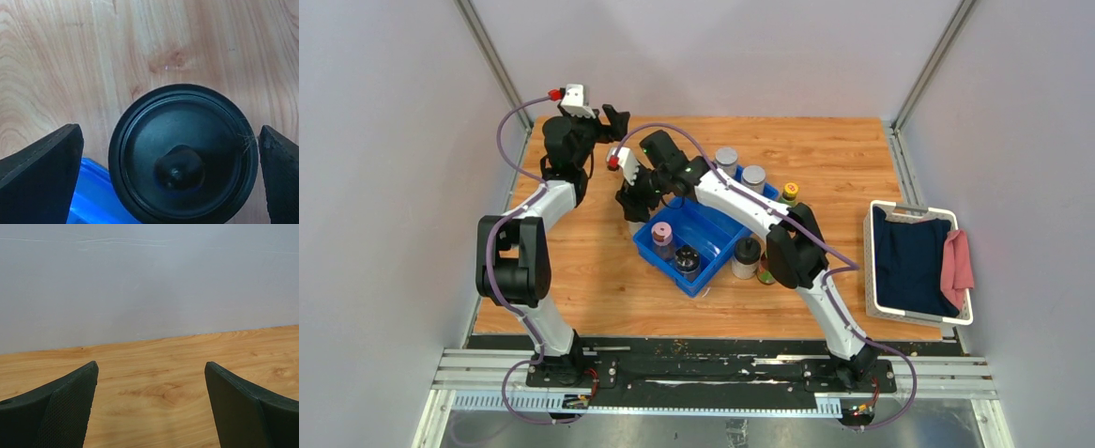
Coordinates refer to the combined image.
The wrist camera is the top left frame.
For a 10 centimetres opening, is the black-lidded jar near (x=182, y=157) narrow enough?
1) No
2) Yes
2) Yes
How far back from the lens is the black-lidded jar near (x=182, y=157)?
1) 12.3 centimetres
2) 4.5 centimetres
3) 7.4 centimetres
1) 12.3 centimetres
